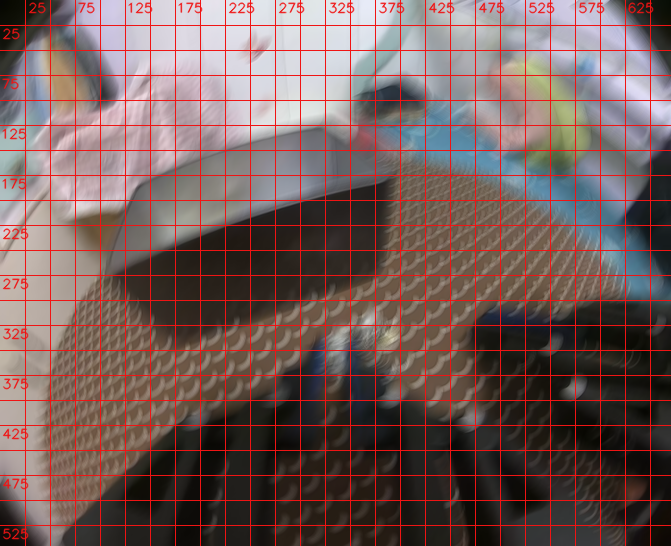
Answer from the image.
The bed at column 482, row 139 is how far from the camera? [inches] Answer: 41.0 inches.
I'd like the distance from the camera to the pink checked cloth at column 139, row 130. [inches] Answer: 16.0 inches.
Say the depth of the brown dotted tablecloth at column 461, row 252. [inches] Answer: 6.7 inches.
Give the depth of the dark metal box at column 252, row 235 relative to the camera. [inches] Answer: 4.0 inches.
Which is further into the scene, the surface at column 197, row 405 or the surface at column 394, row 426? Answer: The surface at column 197, row 405.
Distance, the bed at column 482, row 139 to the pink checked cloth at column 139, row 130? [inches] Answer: 56.6 inches.
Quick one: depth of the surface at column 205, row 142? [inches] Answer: 27.3 inches.
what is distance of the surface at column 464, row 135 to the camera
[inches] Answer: 41.2 inches.
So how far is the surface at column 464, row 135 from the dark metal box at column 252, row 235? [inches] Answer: 54.0 inches.
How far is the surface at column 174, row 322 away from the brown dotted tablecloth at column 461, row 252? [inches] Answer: 7.4 inches.
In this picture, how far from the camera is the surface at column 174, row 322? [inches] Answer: 4.7 inches.
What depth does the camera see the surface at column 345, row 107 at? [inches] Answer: 49.2 inches.
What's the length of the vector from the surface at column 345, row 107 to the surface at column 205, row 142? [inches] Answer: 36.0 inches.
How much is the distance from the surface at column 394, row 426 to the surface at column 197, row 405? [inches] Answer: 4.1 inches.
